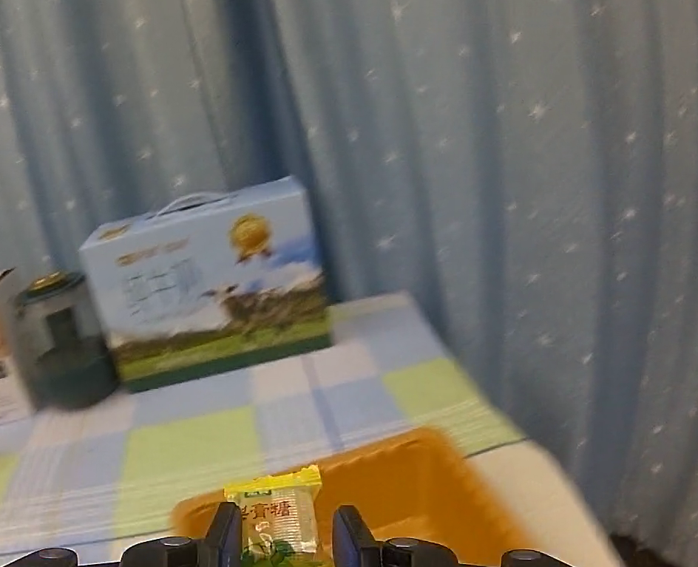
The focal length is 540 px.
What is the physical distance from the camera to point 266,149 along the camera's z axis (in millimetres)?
852

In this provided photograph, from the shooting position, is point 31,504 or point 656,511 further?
point 656,511

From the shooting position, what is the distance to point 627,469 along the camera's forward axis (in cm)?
106.3

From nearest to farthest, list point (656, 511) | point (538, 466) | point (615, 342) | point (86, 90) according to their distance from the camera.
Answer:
point (538, 466) → point (86, 90) → point (615, 342) → point (656, 511)

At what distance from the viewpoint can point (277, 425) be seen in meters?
0.56

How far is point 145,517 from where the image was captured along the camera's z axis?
44.8cm

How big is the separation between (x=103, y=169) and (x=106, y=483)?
1.920 feet

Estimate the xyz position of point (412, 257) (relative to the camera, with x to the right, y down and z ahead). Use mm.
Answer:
(99, -42, 872)

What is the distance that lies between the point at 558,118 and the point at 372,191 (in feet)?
1.01

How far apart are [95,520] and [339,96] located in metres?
0.63

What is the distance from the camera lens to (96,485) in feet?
1.63

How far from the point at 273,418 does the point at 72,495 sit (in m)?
0.23

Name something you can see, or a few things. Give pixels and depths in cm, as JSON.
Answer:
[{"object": "yellow-green candy", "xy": [278, 525], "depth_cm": 12.6}, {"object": "tray", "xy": [437, 489], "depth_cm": 39.5}]

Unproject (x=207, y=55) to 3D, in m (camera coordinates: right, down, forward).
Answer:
(-0.188, -0.330, 0.724)

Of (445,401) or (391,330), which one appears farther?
(391,330)

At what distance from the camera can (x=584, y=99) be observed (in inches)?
29.04

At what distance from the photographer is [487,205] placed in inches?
32.59

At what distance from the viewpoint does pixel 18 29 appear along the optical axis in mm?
767
